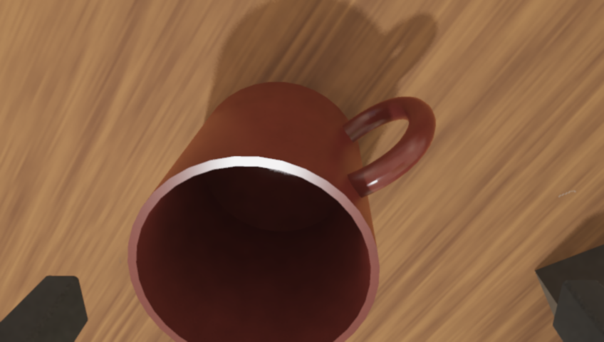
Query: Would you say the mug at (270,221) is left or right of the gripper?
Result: left
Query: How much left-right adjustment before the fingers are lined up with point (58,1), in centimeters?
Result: left by 12.5
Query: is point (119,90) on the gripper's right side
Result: No.
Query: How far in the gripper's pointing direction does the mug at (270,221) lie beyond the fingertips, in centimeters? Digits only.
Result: 15.0
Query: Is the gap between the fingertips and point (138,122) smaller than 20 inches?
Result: Yes.
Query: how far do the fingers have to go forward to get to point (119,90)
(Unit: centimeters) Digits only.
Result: 15.6
